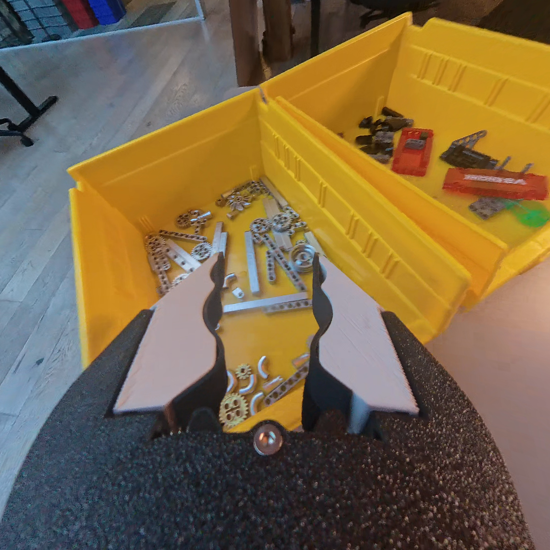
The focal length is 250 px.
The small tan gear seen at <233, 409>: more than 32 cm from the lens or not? nope
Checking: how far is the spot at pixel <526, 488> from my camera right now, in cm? 16.4
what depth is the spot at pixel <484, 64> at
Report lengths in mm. 273
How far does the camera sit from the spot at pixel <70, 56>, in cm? 302.2
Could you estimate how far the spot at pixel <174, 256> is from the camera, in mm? 294
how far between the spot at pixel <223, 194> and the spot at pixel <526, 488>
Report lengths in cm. 38.5
